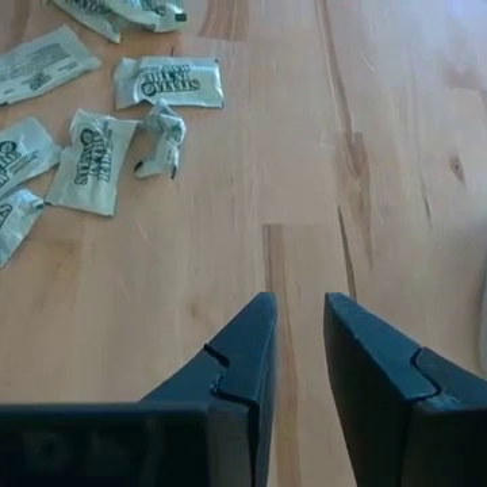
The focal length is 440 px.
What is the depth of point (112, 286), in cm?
20.1
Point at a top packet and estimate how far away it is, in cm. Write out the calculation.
Position in the image: (179, 80)
Endpoints: (115, 82), (219, 82)
Size in the image = 219 - 115 = 104 px
Actual size: about 5.8 cm
Distance from the camera = focal length * actual size / size in the image = 440 * 5.8 / 104 = 24.5 cm
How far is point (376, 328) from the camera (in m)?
0.085
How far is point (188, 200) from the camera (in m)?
0.226
